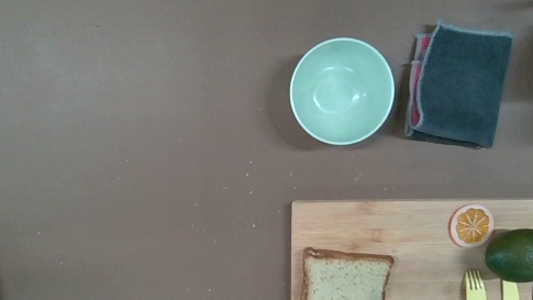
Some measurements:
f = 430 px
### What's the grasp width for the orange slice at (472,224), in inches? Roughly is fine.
~2 inches

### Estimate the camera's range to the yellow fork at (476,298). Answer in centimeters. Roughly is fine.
~56 centimeters

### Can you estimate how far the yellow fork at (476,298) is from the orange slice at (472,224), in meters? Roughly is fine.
~0.10 meters

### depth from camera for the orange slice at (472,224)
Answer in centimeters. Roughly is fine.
~55 centimeters

